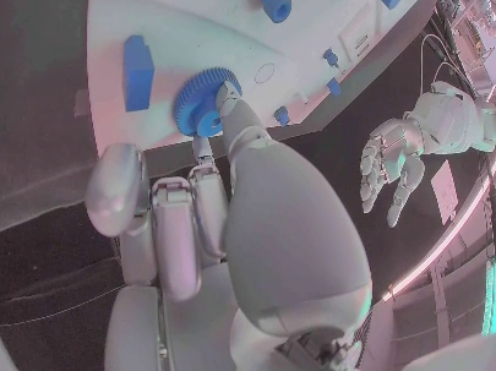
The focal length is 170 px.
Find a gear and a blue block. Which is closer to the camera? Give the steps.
Gear: pixel (202, 101), depth ≈ 11.9 cm
Blue block: pixel (139, 72), depth ≈ 5.7 cm
Depths: 5.7 < 11.9
Closer to the camera: blue block
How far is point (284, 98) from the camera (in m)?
0.231
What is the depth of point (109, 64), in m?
0.064
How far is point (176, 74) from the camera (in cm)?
10.0
